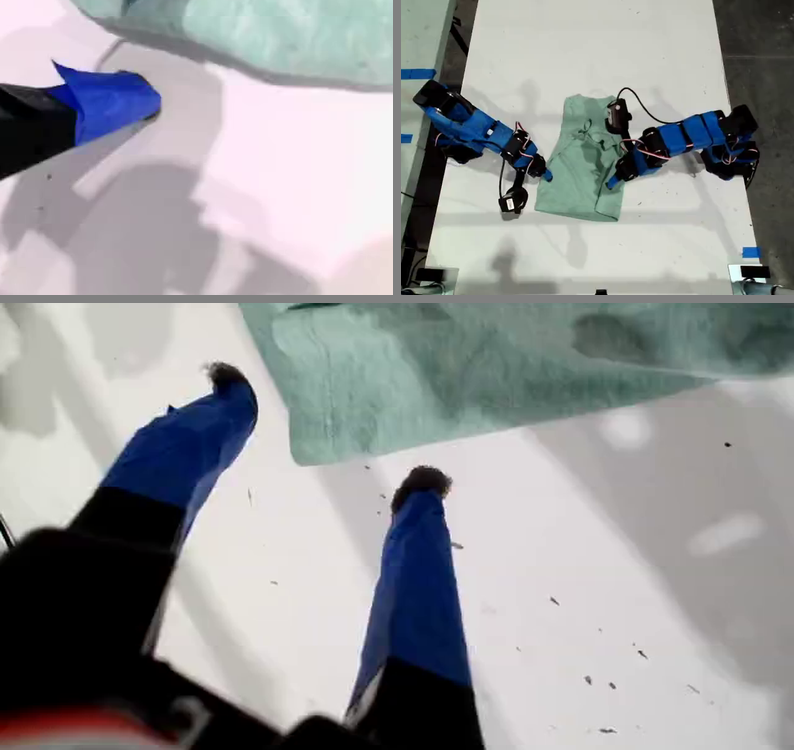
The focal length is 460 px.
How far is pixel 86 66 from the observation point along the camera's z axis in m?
0.136

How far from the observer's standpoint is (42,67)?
0.470 feet

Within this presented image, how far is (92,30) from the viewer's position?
137 millimetres

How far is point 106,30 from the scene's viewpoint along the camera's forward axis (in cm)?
13.5
